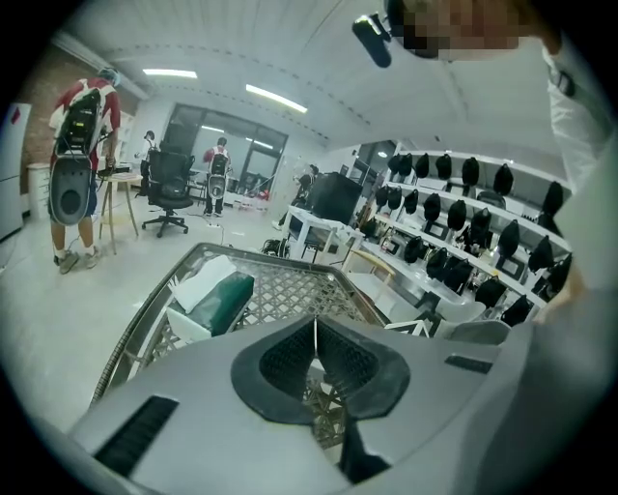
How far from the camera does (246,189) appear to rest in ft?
12.845

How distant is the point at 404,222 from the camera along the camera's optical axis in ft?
4.336

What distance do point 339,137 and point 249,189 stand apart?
2964 millimetres

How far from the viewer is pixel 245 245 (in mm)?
1963

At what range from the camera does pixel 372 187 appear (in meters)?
5.314

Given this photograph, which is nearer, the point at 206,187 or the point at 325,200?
the point at 325,200

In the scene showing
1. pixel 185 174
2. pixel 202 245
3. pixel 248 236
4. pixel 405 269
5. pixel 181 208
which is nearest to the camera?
pixel 202 245

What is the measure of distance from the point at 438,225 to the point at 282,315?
1.552 meters

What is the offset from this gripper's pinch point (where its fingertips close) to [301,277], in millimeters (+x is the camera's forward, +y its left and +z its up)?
(419, 46, -68)

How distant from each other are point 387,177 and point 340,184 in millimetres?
699

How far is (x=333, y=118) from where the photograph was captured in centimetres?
263.1

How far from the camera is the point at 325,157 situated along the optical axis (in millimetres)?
4180

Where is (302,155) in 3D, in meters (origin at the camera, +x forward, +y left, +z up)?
(3.943, 0.277, 2.680)

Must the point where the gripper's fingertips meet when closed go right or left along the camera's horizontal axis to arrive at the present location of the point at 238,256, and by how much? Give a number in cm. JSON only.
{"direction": "left", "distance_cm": 26.8}

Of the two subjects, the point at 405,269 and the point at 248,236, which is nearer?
the point at 405,269

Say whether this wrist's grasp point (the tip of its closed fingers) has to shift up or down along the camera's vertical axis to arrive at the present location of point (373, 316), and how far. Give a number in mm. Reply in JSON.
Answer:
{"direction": "down", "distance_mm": 191}

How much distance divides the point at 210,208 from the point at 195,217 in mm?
403

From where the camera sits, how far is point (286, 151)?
3752mm

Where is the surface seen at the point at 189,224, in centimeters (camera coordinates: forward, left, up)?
(186.1, 189.0, 31.4)

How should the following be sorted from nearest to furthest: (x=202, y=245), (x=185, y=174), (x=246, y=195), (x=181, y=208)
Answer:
(x=202, y=245), (x=181, y=208), (x=185, y=174), (x=246, y=195)

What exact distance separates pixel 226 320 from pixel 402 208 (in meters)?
1.736

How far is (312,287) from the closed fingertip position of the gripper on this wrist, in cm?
39.5

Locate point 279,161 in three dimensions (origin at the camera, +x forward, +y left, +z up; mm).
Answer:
(3909, 956, 2451)

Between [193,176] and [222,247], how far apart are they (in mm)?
3790

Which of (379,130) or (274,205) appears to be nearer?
(379,130)

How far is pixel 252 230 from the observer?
2.569 metres

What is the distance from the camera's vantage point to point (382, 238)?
1.714 meters
